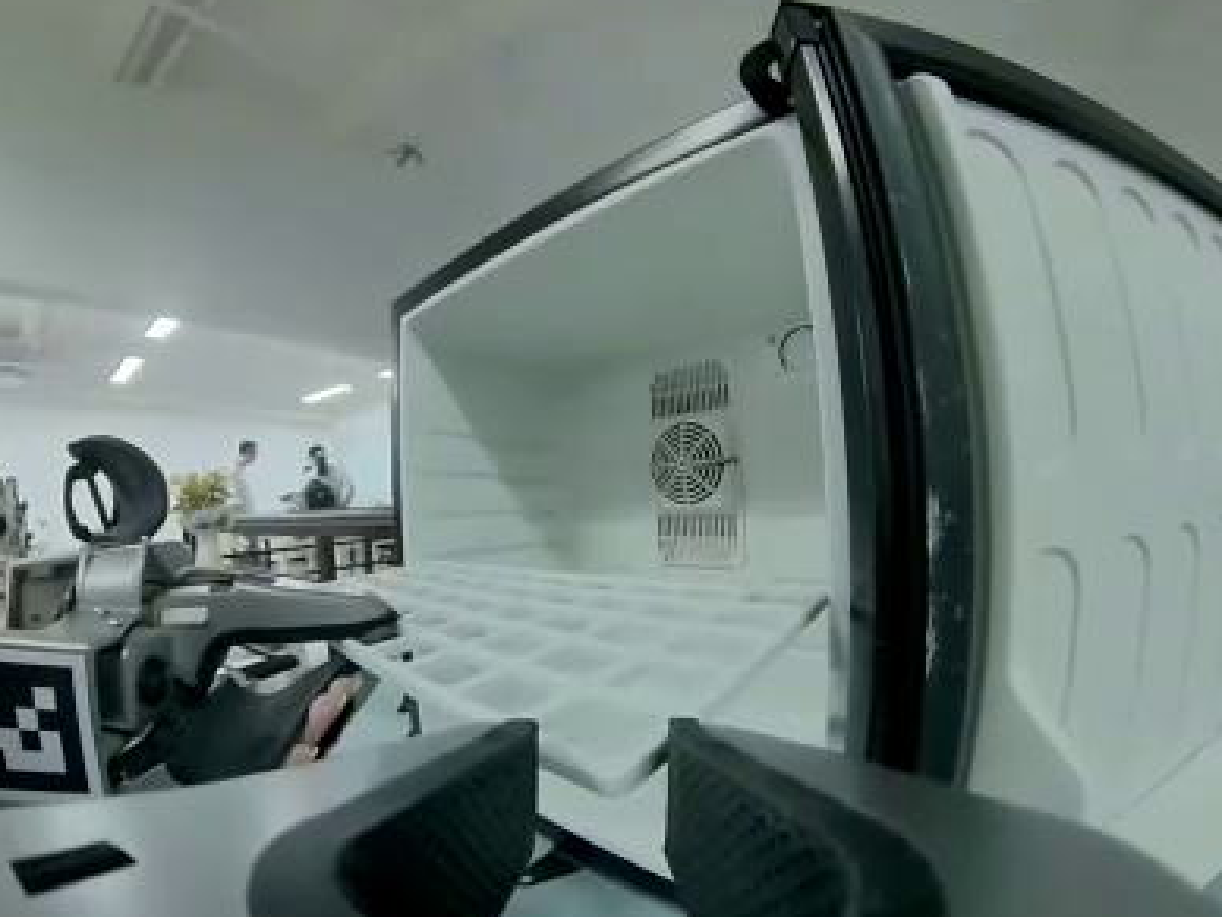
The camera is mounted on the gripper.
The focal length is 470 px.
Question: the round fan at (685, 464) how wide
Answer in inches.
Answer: Roughly 3.1 inches.

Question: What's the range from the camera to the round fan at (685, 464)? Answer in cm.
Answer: Roughly 45.8 centimeters.

